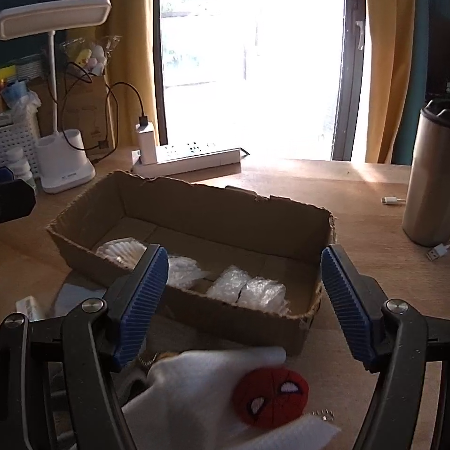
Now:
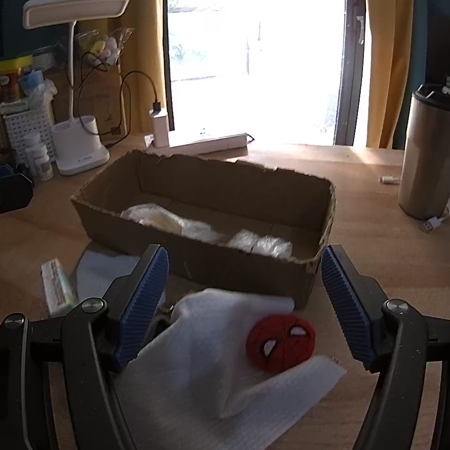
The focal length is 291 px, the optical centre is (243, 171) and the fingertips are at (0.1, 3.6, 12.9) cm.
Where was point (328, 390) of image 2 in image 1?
[321, 447]
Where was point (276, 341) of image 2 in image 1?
[264, 399]
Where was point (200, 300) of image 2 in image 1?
[177, 365]
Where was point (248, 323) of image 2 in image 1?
[234, 381]
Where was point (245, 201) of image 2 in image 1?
[236, 232]
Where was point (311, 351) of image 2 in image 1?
[303, 408]
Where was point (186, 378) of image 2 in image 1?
[166, 440]
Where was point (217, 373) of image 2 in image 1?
[199, 435]
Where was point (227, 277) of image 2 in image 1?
[213, 324]
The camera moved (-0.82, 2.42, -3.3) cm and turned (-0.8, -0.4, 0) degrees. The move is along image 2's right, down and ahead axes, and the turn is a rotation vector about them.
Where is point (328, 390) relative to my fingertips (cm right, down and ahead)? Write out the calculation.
Same point in image 1: (321, 447)
Lens distortion: too large to triangulate
Depth by eye ≈ 15.1 cm
Right of the camera ≈ 5.8 cm
Down from the camera ≈ 15.0 cm
Offset = (right, down, depth) − fingertips = (5.8, 15.0, 15.1) − (0.1, 3.6, 12.9) = (5.7, 11.4, 2.2) cm
If I closed now, would that point be between the fingertips? no
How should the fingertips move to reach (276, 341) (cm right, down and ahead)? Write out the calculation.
Same point in image 1: (264, 399)
Lens distortion: too large to triangulate
Depth by eye ≈ 17.9 cm
Right of the camera ≈ 2.3 cm
Down from the camera ≈ 11.9 cm
Offset = (right, down, depth) − fingertips = (2.3, 11.9, 17.9) − (0.1, 3.6, 12.9) = (2.2, 8.3, 5.0) cm
If I closed now, would that point be between the fingertips? no
